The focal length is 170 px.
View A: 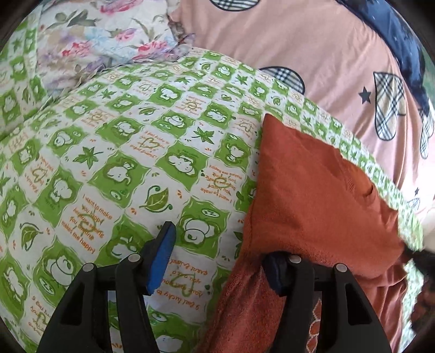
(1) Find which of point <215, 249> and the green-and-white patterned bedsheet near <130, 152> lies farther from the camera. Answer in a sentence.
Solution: Of point <215, 249> and the green-and-white patterned bedsheet near <130, 152>, the one with the larger depth is the green-and-white patterned bedsheet near <130, 152>.
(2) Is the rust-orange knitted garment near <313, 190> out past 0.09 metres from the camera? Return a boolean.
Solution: True
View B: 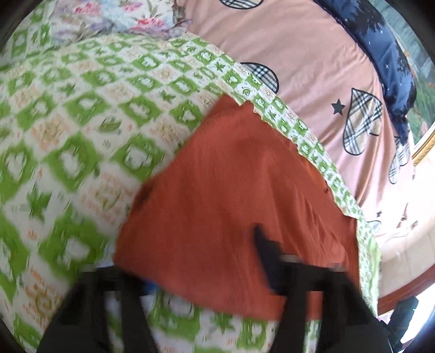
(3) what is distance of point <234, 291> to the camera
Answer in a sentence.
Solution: Point <234, 291> sits 0.094 metres from the camera.
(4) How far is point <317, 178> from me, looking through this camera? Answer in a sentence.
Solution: Point <317, 178> sits 0.306 metres from the camera.
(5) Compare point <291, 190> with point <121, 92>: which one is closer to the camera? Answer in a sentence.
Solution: Looking at point <291, 190> and point <121, 92>, what sits nearer the lens is point <121, 92>.
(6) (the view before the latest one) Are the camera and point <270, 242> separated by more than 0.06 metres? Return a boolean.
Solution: True
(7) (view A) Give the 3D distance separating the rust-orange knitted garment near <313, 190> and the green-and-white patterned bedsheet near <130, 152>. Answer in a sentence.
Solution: Between the rust-orange knitted garment near <313, 190> and the green-and-white patterned bedsheet near <130, 152>, the distance is 0.183 metres.
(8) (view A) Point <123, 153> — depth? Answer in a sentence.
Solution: The photo places point <123, 153> at a depth of 0.135 metres.
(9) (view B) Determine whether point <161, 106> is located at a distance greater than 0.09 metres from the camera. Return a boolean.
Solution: True
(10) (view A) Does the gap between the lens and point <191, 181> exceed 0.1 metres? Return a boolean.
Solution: True
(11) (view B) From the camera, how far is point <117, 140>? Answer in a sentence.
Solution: From where the picture was taken, point <117, 140> is about 0.125 metres away.
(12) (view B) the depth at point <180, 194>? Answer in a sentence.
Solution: The depth at point <180, 194> is 0.116 metres.
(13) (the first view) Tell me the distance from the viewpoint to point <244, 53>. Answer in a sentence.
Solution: From the lens, point <244, 53> is about 0.297 metres away.
